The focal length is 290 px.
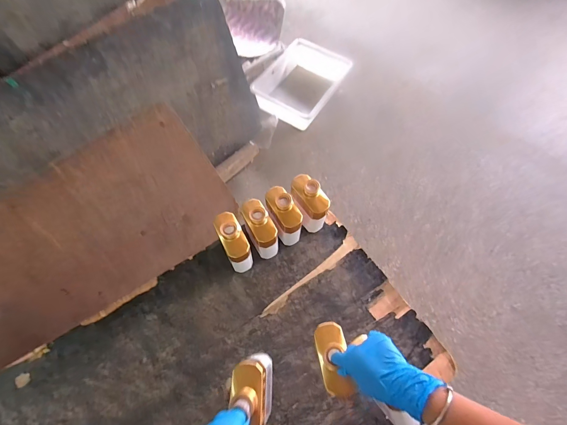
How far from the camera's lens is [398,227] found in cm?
133.5

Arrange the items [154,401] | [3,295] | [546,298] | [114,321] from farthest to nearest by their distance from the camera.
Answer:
[546,298] → [3,295] → [114,321] → [154,401]

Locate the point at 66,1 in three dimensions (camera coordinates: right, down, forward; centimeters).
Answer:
(-69.5, -67.5, 93.6)

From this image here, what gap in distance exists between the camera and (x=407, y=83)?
74.26 inches

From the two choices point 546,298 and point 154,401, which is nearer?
point 154,401

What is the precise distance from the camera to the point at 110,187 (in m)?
1.039

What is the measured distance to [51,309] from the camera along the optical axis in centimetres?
100.3

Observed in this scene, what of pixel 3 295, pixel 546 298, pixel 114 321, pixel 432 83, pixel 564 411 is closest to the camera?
pixel 114 321

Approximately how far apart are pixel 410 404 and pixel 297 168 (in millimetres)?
1204

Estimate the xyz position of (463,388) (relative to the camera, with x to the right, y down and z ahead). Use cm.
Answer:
(68.1, 66.3, 109.2)

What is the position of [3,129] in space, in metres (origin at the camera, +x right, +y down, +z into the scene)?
(-0.802, -0.237, 0.836)

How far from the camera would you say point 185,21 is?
1.022 m

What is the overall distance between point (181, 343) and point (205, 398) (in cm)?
13.1

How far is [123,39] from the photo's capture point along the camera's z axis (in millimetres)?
927

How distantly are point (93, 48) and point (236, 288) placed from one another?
0.843 m

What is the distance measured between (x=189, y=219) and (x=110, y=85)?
0.533 metres

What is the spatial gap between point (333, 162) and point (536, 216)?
3.333 feet

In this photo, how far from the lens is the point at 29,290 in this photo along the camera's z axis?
0.969m

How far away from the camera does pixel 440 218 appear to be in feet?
4.475

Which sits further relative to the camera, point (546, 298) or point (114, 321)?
point (546, 298)

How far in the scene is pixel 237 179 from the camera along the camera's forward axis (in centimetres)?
146.7

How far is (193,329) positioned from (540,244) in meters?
1.610
